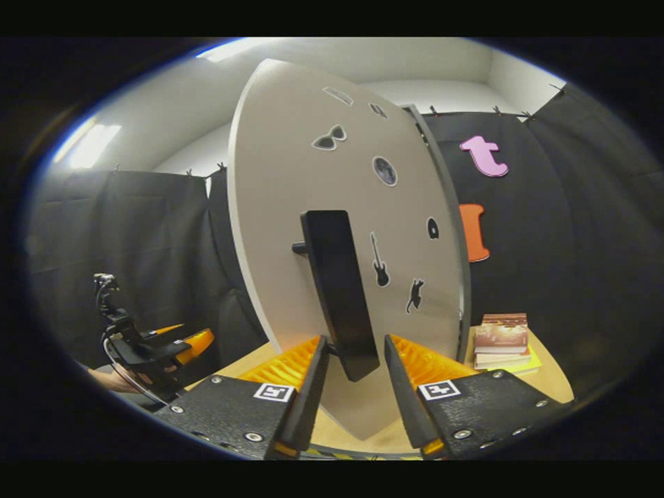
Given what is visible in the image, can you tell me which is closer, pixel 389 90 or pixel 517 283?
pixel 517 283

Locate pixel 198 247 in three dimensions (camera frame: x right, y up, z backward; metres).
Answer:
(-0.887, 0.019, -1.260)

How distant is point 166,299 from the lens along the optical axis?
1.158 m

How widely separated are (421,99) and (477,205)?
1.164 metres

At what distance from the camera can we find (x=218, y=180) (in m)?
1.285

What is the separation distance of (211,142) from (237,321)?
153.6cm

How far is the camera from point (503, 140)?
773 millimetres

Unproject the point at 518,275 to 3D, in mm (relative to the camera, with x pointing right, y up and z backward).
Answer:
(901, -142, -777)

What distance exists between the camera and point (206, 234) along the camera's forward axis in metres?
1.258

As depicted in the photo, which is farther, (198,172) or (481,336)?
(198,172)

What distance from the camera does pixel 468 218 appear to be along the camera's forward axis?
874 mm

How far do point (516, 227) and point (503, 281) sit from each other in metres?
0.310

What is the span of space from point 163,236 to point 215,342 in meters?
0.944

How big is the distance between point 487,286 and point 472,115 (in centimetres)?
107.7

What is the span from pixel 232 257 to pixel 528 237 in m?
1.627

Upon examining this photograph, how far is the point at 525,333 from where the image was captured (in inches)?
18.60

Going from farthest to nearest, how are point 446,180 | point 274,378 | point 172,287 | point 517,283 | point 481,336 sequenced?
point 172,287, point 517,283, point 481,336, point 446,180, point 274,378

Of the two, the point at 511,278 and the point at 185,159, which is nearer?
the point at 511,278

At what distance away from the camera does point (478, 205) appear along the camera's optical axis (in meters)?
0.856

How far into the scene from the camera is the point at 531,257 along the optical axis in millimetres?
744

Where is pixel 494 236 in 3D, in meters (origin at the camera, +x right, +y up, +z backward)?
(0.764, 0.072, -0.834)

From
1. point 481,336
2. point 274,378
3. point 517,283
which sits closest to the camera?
point 274,378

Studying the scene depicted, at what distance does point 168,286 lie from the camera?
4.010ft
